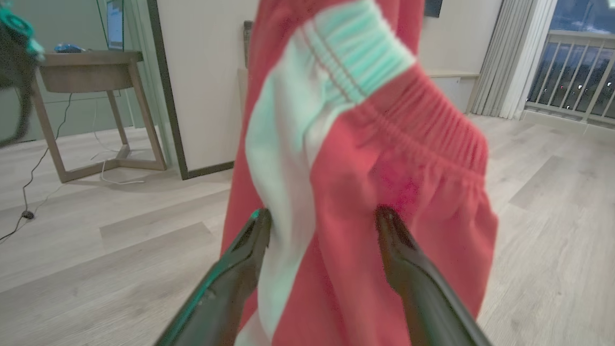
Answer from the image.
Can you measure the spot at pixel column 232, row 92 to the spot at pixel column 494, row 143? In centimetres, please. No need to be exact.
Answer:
220 centimetres
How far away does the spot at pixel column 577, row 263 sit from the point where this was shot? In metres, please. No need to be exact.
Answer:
0.95 metres
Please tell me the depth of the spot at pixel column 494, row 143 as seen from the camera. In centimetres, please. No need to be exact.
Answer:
224 centimetres
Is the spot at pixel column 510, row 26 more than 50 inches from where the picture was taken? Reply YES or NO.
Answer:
YES
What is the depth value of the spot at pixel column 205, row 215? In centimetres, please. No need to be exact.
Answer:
113 centimetres
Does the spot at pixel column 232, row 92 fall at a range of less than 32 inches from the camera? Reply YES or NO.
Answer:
NO
